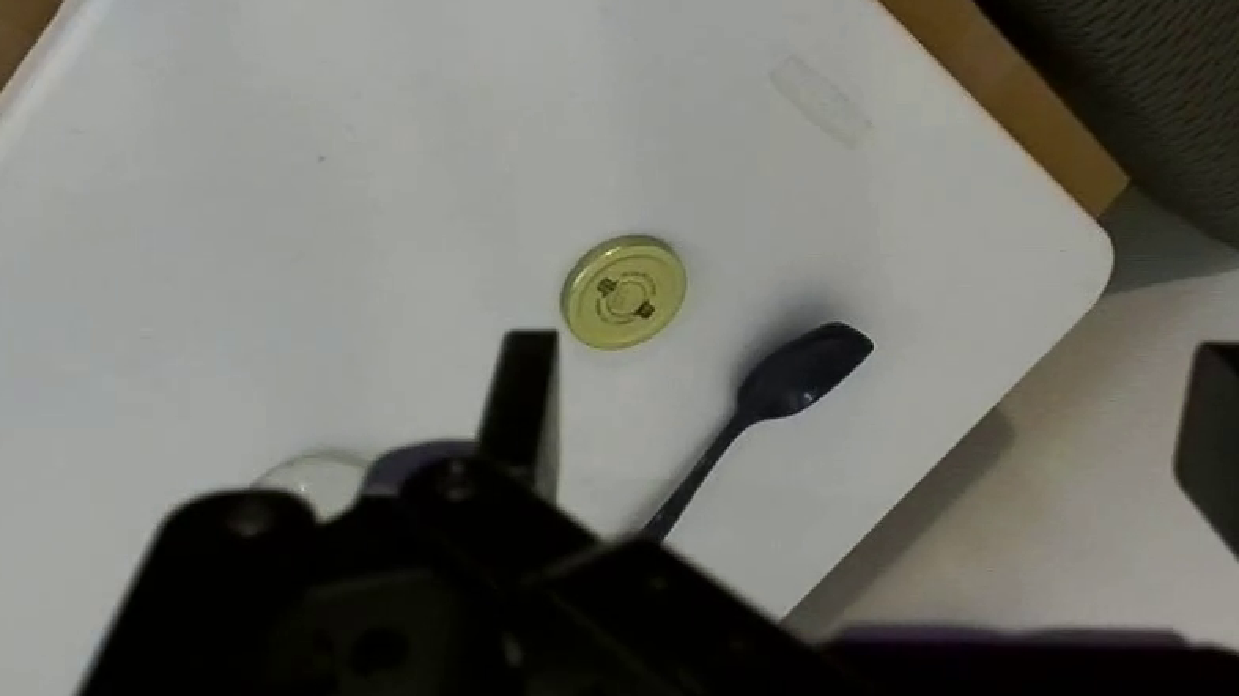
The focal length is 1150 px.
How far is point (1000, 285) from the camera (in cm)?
73.3
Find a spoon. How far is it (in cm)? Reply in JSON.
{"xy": [819, 355], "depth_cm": 68.0}
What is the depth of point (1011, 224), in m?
0.705
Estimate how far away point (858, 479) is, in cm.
78.4
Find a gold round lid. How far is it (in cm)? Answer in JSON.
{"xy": [624, 284], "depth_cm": 59.5}
